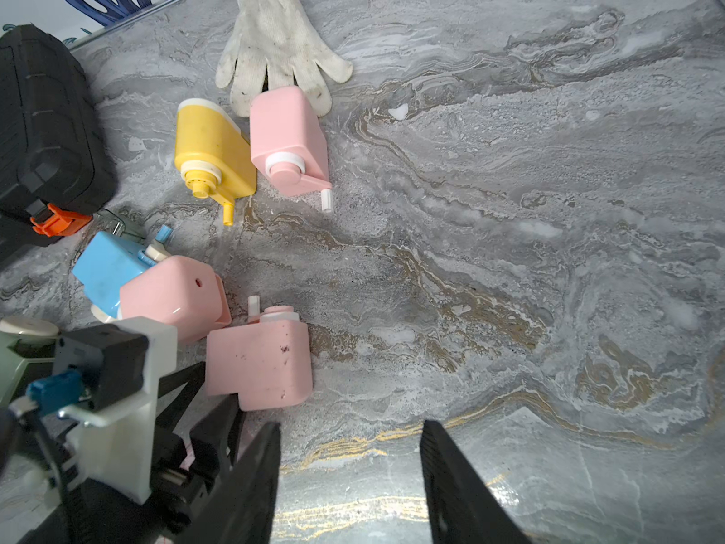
Is the separation between the point at <555, 297> and the camera under 56 cm? Answer: yes
What depth does the camera see the point at <401, 166> at (centimetres)? No need to be exact. Answer: about 32 cm
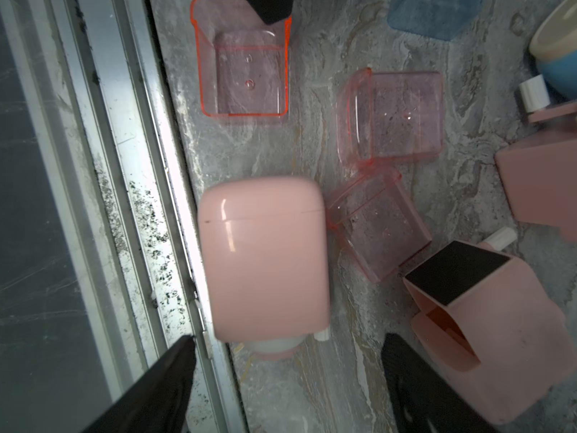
Is the separation between the point at <202, 358> and the camera under 10 cm? Answer: no
What depth does the camera see the point at <268, 310> at (centimetres)? No need to be exact. Answer: about 11 cm
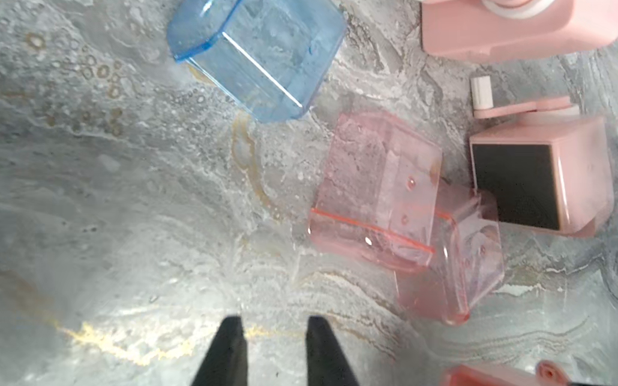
Is the separation between the point at <558, 310> and the camera under 80 cm? Answer: yes
What depth does the camera see the point at <537, 50> at (centimetres)? No need to be exact. Answer: about 21 cm
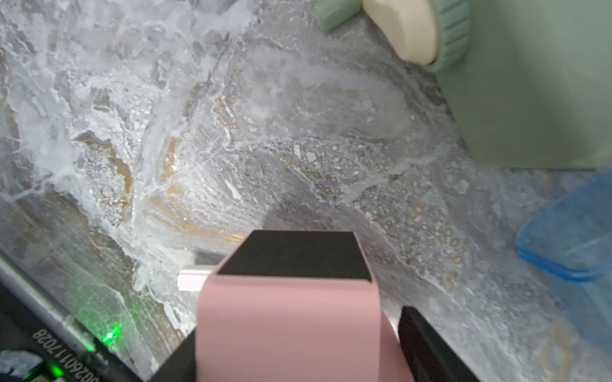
Is the separation between the point at <31, 366> and the camera under 30 cm? Answer: yes
What depth does the camera see the point at <109, 364> at (centimetres)? No need to be exact. Answer: about 15 cm
